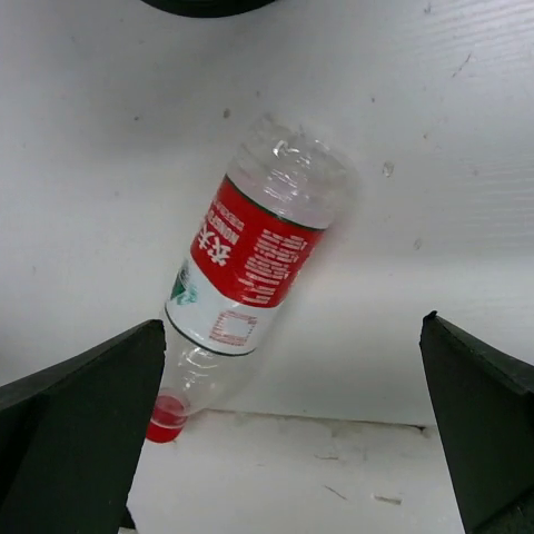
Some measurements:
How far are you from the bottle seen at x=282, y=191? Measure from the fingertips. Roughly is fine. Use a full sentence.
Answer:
Right now, the bottle seen at x=282, y=191 is 10 cm from the gripper tips.
